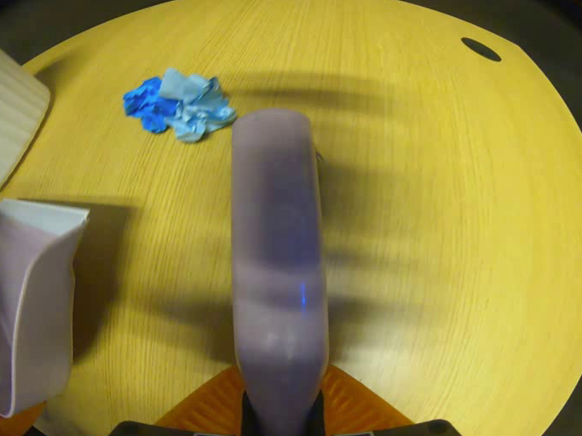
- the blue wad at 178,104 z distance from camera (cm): 15
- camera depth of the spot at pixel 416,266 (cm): 14
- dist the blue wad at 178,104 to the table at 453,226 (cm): 19
